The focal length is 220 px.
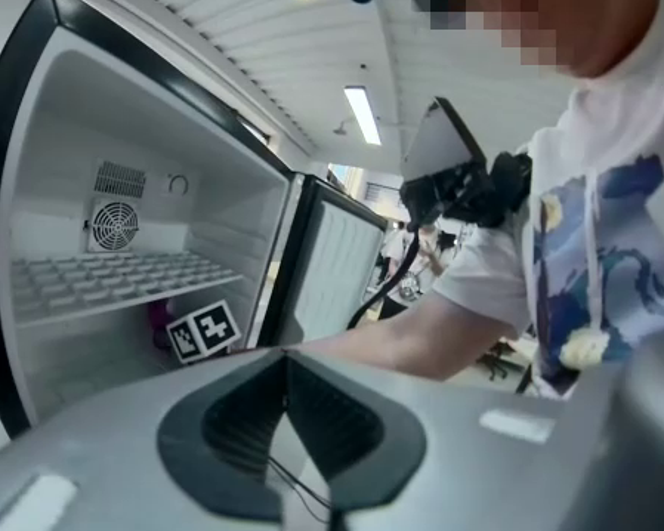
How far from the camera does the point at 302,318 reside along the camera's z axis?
17.81 inches

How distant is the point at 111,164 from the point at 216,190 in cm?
18.9

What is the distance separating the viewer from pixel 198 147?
0.678 ft

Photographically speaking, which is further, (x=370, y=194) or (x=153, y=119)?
(x=370, y=194)

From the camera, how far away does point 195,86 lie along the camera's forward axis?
4.54 inches

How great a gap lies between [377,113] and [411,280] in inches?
86.82

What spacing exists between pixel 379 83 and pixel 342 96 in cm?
55.6

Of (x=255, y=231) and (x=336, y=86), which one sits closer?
(x=255, y=231)

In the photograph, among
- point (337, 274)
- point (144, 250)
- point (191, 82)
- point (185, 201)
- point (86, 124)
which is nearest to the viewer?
point (191, 82)

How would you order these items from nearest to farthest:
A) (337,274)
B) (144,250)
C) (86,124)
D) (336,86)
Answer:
1. (86,124)
2. (144,250)
3. (337,274)
4. (336,86)

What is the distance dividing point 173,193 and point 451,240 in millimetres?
1643

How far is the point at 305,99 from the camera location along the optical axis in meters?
2.481

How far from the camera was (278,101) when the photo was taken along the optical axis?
261.5 centimetres

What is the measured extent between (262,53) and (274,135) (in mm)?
1632

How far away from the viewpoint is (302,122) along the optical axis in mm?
3139

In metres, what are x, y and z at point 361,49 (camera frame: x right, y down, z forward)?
(0.367, -1.843, 1.459)

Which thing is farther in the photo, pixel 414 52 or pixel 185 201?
pixel 414 52

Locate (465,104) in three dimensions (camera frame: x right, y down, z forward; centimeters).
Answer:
(143.4, -155.1, 184.1)

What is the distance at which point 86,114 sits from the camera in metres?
0.105

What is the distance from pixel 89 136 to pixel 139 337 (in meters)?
0.378

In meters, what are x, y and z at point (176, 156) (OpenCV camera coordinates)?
(-0.239, -0.173, 0.267)

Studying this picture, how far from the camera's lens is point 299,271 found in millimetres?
378

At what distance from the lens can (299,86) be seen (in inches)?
86.11
